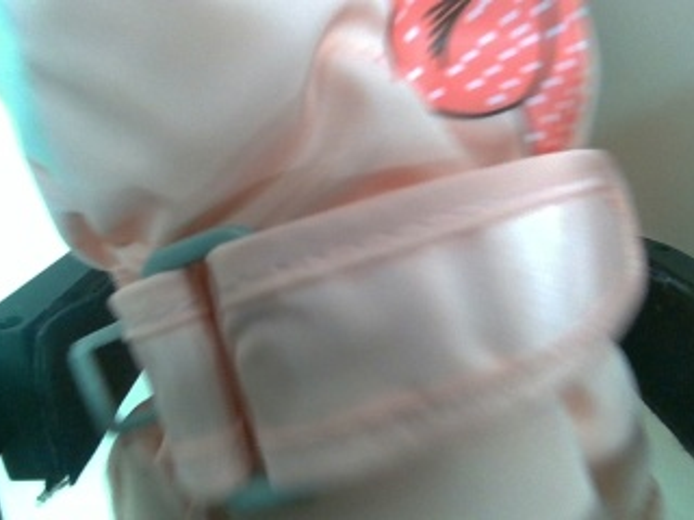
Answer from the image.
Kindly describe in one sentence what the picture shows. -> The picture shows a close view of pale pink fabric with a wide strap passing through a grey-green buckle, a red printed design above it, and dark gripper parts at either side.
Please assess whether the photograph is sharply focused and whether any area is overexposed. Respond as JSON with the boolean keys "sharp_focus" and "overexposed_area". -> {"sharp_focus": false, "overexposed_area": true}
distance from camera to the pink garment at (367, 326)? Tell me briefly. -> Maybe 34mm.
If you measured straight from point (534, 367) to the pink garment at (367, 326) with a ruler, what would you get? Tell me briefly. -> Roughly 17mm.
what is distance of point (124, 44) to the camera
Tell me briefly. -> Roughly 33mm from the viewpoint.
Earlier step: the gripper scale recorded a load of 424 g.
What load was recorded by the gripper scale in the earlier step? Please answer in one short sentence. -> The recorded load was 424 g.
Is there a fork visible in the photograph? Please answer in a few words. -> No, there is no fork.
